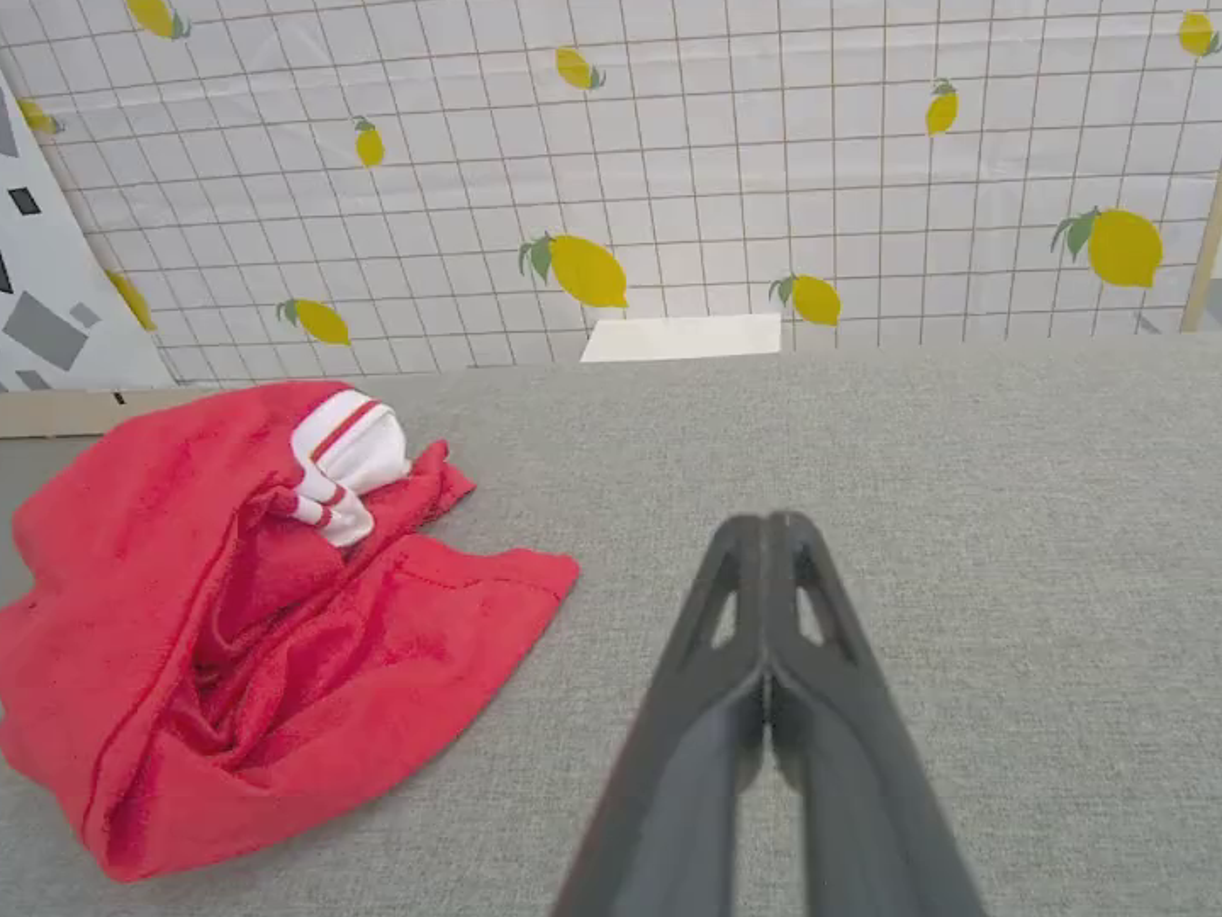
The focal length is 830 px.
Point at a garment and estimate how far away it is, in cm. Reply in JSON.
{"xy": [255, 644], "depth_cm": 25.0}
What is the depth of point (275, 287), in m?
0.971
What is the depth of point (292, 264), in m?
0.950
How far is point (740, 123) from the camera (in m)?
0.833
